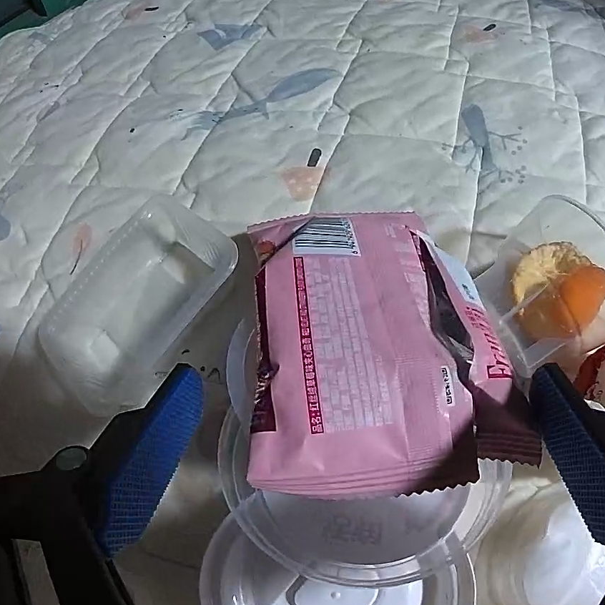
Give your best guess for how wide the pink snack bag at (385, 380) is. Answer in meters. 0.069 meters.
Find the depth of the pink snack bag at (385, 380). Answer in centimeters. 10.9 centimeters.
